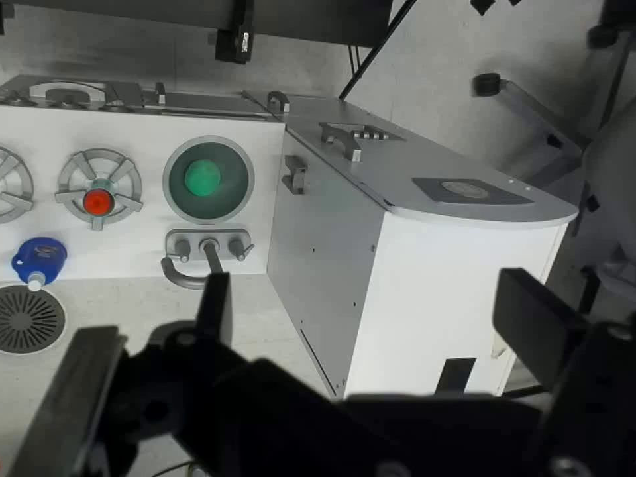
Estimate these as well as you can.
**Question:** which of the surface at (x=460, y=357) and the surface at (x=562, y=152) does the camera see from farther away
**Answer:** surface at (x=562, y=152)

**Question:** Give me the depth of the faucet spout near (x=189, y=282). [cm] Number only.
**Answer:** 75.0

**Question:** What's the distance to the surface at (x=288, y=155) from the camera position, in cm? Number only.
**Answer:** 84.2

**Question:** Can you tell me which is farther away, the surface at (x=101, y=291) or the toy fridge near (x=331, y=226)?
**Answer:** surface at (x=101, y=291)

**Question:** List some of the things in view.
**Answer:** toy kitchen, fridge, burners, sink, faucet, blue bottle

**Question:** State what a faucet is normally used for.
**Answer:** dispensing water

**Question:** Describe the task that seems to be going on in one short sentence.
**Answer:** A robot gripper seems to be getting ready to handle items in a toy kitchen.

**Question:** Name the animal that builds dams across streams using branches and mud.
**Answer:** beaver

